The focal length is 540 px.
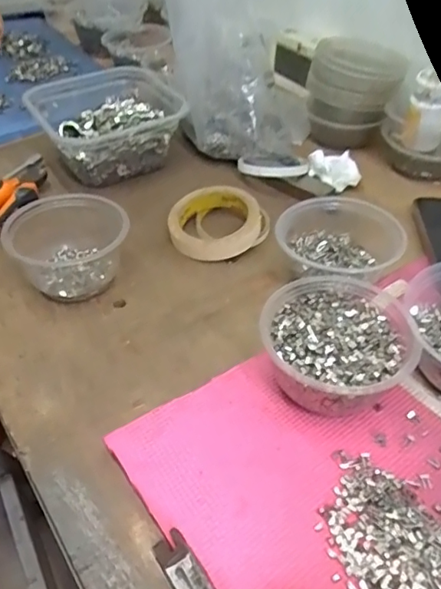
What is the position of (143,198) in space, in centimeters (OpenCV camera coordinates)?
(-9.3, -11.5, 64.6)

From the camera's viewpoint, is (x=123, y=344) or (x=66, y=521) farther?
(x=123, y=344)

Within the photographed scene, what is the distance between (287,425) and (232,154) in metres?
0.403

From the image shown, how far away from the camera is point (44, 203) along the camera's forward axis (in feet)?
1.738

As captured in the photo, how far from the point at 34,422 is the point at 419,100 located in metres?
0.525

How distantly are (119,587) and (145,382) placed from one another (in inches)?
6.44

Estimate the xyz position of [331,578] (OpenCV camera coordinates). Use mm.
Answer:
(69, 176, 328)

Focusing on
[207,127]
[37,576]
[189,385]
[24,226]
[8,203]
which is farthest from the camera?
[37,576]

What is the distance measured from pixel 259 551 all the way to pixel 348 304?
0.650ft

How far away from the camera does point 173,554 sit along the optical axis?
1.106 feet

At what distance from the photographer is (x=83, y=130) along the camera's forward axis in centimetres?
65.6

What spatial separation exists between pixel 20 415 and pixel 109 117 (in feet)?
1.293

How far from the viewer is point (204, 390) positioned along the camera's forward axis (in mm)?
435

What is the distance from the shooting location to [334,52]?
69.9cm

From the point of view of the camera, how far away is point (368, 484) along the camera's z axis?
37.1cm

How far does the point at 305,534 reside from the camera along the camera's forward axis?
0.349m

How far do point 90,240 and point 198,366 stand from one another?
188mm

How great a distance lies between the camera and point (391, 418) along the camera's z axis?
1.360 feet

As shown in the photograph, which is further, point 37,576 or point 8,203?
point 37,576

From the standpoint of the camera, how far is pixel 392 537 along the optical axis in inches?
13.56

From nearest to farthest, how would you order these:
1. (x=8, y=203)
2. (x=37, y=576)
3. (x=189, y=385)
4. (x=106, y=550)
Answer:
(x=106, y=550), (x=189, y=385), (x=8, y=203), (x=37, y=576)

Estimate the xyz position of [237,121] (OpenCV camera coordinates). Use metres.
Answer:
(0.022, -0.222, 0.699)

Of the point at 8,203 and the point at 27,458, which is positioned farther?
the point at 8,203
